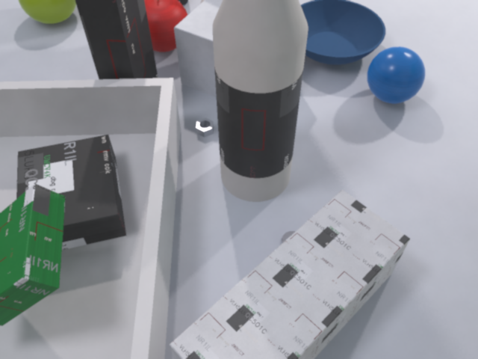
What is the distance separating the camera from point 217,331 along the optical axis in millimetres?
351

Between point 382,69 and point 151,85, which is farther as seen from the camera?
point 382,69

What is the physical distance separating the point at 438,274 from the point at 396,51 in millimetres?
257

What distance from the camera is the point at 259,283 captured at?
37.5 centimetres

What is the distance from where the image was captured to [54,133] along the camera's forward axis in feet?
1.825

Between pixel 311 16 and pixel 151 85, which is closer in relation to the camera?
pixel 151 85

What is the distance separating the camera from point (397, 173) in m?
0.525

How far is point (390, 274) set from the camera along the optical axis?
44.5 centimetres

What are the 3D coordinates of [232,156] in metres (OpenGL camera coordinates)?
(-0.006, 0.022, -0.458)

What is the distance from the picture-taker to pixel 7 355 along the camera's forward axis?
0.403 meters

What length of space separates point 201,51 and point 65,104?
0.164m

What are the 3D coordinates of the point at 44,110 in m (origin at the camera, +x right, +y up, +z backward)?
(-0.214, 0.076, -0.527)

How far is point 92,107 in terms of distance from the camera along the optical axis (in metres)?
0.526

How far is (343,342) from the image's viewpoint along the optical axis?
41.0cm

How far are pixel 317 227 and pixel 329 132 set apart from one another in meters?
0.188

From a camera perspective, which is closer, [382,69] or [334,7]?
[382,69]

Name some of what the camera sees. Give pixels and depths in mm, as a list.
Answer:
- box (30, 250): 346 mm
- bowl (341, 31): 677 mm

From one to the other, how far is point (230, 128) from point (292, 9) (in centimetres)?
12.1
